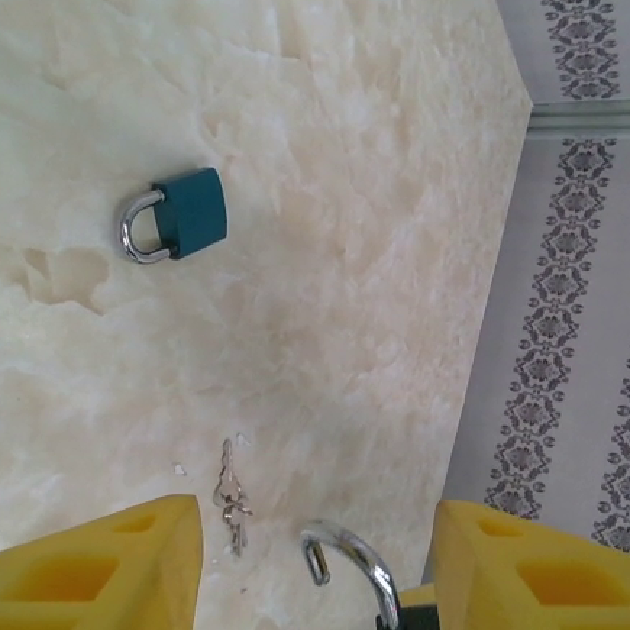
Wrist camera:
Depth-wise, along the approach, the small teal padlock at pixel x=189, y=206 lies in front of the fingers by 197 millimeters.
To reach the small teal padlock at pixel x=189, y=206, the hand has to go left.
